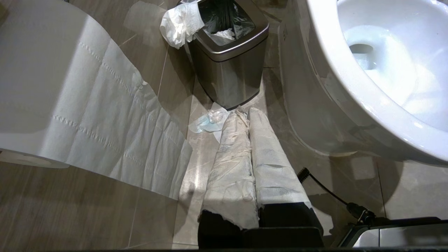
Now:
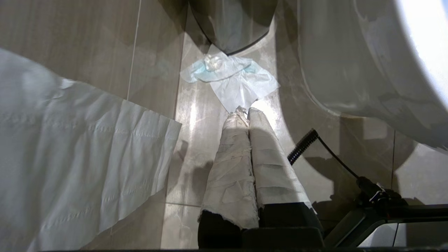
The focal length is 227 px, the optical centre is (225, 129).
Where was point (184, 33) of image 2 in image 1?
[192, 96]
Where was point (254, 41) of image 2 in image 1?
[248, 98]
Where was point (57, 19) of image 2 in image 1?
hidden
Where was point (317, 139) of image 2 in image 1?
[309, 176]
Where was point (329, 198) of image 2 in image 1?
[329, 233]
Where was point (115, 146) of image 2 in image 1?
[155, 134]
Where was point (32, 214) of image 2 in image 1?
[122, 143]
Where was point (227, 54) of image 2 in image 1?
[227, 109]
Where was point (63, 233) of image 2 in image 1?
[129, 167]
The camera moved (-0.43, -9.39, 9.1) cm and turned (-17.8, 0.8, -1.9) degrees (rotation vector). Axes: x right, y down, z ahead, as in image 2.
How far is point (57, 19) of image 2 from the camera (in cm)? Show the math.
Match in image 1: hidden, so can't triangulate
Estimated depth ≈ 22.1 cm
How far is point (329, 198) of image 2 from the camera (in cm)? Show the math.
Match in image 1: (329, 233)
Lens distortion: small
Without the rotation = (329, 233) rotated by (17.8, -0.8, 1.9) degrees = (314, 159)
Shift in y = 159 - 198 = -39 px
Pixels from centre = 159 - 129 = 30 px
Depth = (focal length · move down - pixels from centre · move ahead) / shift = (227 · (-9.39) - 30 · 9.1) / (-39) = (-2131.53 - 273) / (-39) = -2404.53 / (-39) = 61.7 cm
